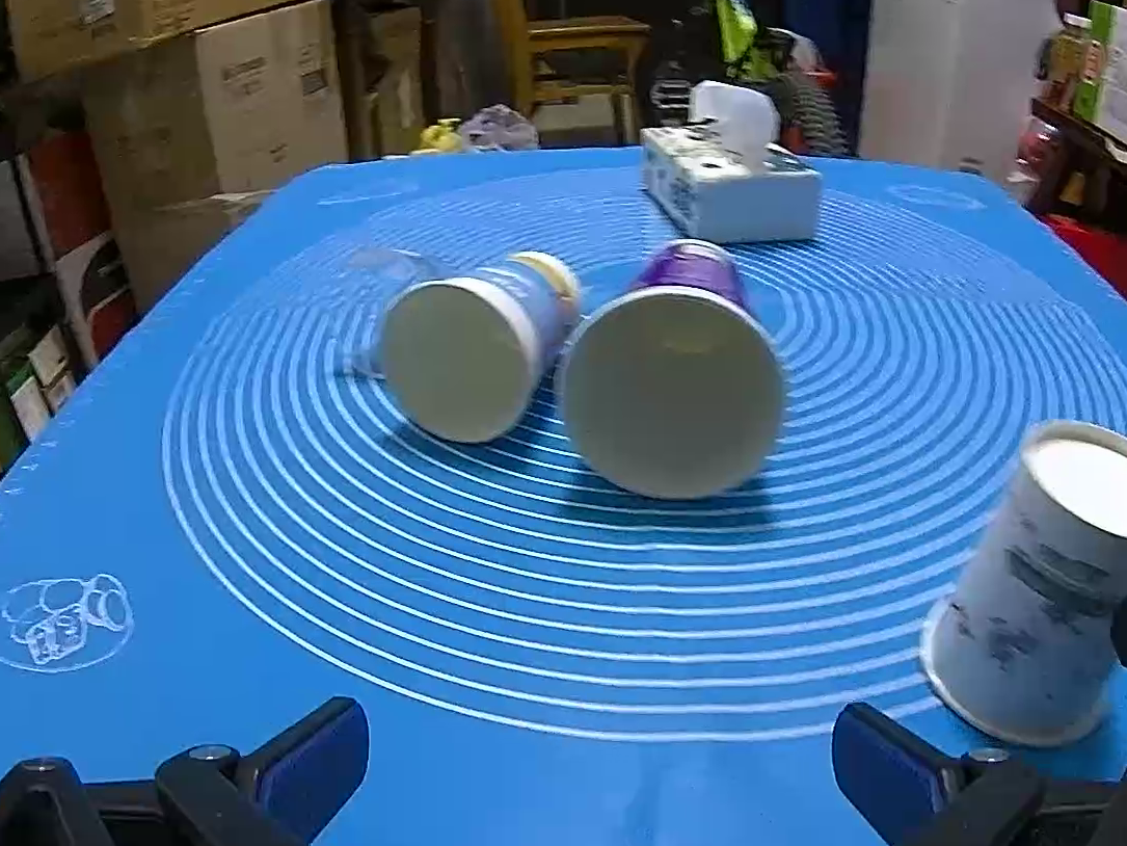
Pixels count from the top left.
Question: If you measured from the camera, would the purple cup at x=672, y=405 or the tissue box be closer?
Options: the purple cup | the tissue box
Answer: the purple cup

Question: Grasp planning: width of the purple cup at x=672, y=405?
Options: 11.9 cm | 8.0 cm
Answer: 8.0 cm

Question: How far is the blue-and-white cup at x=470, y=353 from where the picture was taken?
Options: 9.0 cm | 29.5 cm | 16.3 cm
Answer: 29.5 cm

